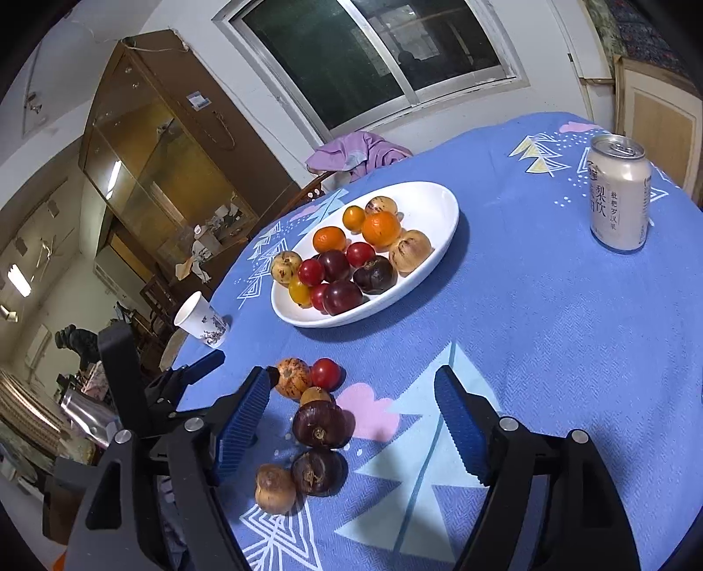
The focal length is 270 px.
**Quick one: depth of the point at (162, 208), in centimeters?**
133.5 cm

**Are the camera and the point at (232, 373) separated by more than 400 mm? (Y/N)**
N

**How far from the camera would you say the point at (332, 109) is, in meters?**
1.236 m

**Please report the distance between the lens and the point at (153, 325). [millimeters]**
1866 mm

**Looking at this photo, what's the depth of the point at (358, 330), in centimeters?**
26.9 cm

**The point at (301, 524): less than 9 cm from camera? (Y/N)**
N

